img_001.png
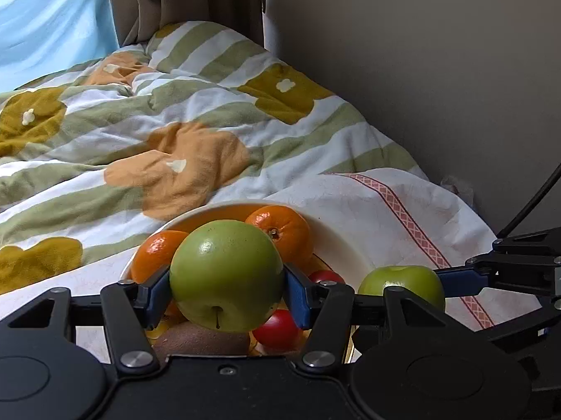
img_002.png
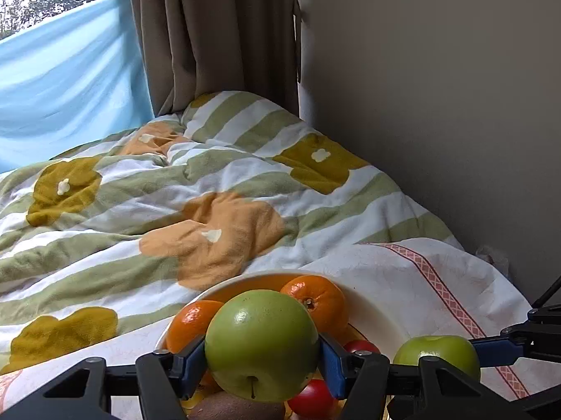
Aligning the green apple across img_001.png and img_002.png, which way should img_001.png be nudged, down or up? Down
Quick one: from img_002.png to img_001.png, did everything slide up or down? Up
